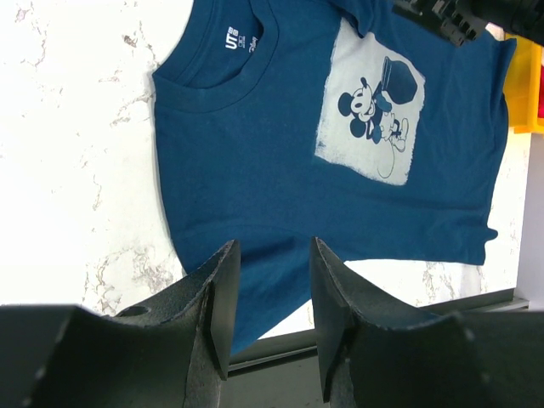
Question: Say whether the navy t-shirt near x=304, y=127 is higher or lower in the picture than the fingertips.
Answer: higher

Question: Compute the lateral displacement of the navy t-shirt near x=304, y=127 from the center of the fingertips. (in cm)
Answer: 3.4 cm to the right

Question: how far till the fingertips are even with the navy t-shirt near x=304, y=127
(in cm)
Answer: ~23.2 cm

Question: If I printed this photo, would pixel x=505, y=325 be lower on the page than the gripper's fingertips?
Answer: yes

